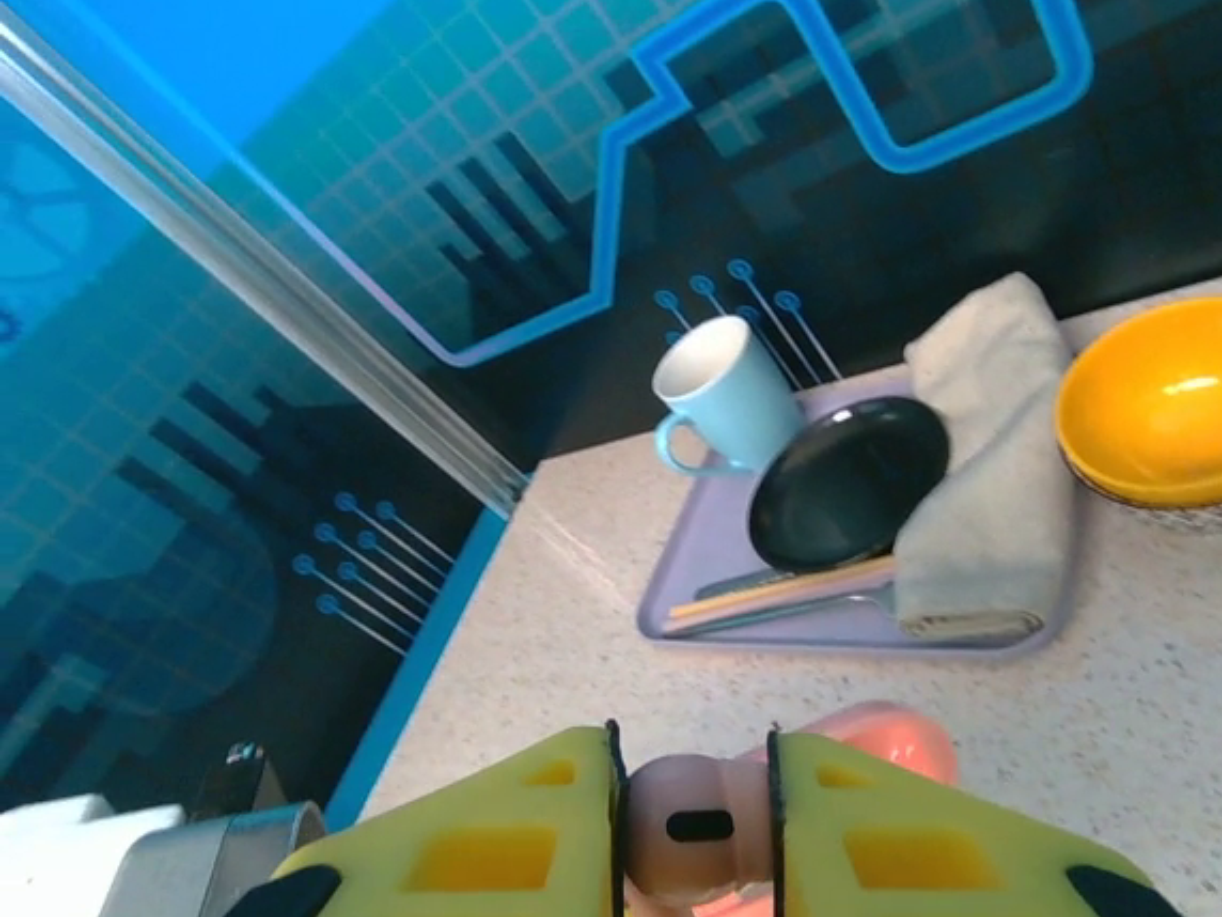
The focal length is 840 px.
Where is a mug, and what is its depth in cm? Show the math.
Position in the image: (716, 385)
Edge pixels: (672, 344), (760, 471)
Size in the image = √((760 − 672)² + (471 − 344)²) = 155 px
Real size ≈ 11.8 cm
Depth = focal length × real size / size in the image = 840 × 11.8 / 155 = 63.9 cm
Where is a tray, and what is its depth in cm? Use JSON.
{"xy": [834, 629], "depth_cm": 50.9}
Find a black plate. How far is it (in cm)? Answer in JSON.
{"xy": [844, 482], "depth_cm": 57.1}
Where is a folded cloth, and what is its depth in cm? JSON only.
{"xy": [981, 460], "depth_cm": 47.4}
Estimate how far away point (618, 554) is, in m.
0.71
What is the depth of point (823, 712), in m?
0.48
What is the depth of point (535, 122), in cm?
58.5
